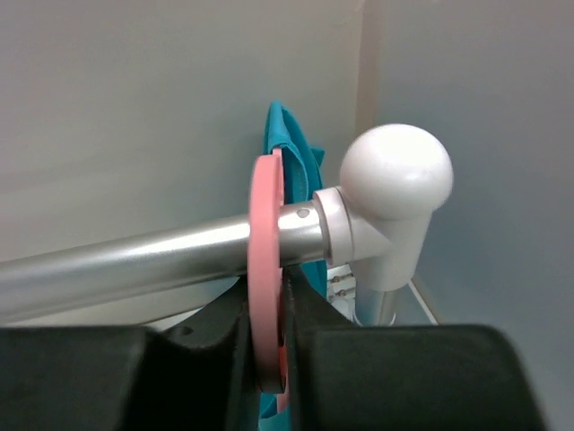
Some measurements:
fingertip distance (the rail @ (134, 265)): 61mm
the white ball cap @ (395, 175) distance from fingertips: 77mm
